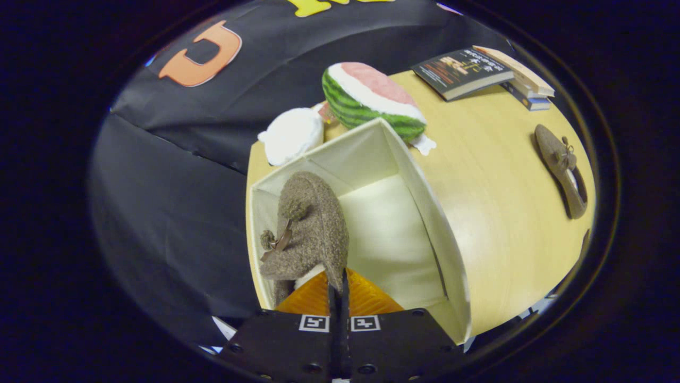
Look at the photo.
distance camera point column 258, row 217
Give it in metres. 0.187 m
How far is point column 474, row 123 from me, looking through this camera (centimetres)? 25.8 cm
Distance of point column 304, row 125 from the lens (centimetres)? 31.3 cm
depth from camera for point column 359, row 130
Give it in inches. 6.4 in
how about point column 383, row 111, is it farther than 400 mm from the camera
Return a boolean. false
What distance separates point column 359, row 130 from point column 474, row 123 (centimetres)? 30.0 cm
